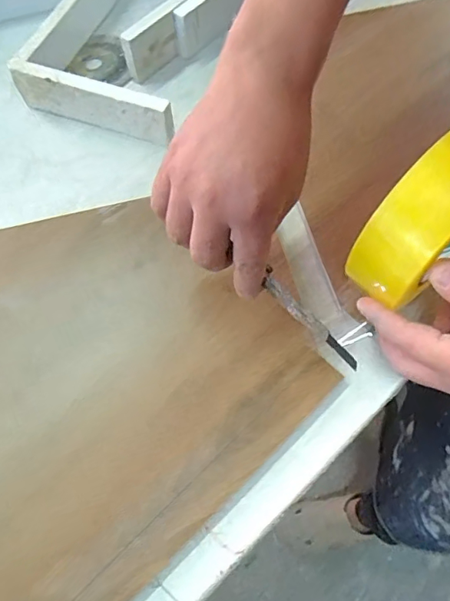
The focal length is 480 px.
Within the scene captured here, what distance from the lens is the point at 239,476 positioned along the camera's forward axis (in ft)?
1.077

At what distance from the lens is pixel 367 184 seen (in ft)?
1.423

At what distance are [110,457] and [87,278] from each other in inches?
5.93

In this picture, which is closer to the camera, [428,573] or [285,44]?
[285,44]

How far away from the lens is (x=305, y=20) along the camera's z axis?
0.912ft

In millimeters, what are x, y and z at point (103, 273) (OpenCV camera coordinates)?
(-104, -23, 408)

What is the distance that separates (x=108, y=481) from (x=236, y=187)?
217 mm

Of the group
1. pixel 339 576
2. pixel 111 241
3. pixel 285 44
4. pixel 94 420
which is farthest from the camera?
pixel 339 576

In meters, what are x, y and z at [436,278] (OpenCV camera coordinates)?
(0.126, -0.013, 0.285)

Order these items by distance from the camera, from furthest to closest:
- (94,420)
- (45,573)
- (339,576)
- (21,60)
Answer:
(339,576) → (21,60) → (94,420) → (45,573)

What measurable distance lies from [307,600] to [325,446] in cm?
89.2

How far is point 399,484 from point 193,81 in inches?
26.90

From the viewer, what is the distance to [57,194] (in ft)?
1.489

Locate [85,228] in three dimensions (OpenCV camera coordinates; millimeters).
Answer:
(-125, -64, 427)

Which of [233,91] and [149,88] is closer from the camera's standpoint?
[233,91]

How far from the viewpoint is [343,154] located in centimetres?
45.5

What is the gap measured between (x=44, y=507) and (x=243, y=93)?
11.78 inches

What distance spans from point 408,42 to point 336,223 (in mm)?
255

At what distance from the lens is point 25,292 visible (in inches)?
15.73

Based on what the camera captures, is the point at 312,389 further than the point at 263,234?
Yes

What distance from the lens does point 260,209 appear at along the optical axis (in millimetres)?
281

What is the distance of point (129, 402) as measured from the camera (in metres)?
0.358

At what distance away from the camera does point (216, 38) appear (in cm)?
54.2
